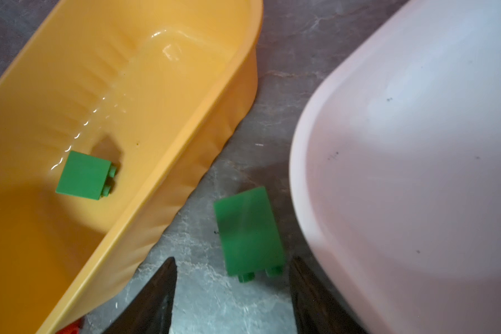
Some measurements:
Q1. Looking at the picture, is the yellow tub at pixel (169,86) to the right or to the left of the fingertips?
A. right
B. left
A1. B

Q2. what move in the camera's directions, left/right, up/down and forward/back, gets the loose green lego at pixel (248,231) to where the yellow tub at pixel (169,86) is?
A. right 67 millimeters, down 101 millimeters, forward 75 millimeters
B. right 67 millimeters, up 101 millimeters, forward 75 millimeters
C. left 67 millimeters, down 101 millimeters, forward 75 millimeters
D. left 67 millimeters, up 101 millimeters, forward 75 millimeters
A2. D

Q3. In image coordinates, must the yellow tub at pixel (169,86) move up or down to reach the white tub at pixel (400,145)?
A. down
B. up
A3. A

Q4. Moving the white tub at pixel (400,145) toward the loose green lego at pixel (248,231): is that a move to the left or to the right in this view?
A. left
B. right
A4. A

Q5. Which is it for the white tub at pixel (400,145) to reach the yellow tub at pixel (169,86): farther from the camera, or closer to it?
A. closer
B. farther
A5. B

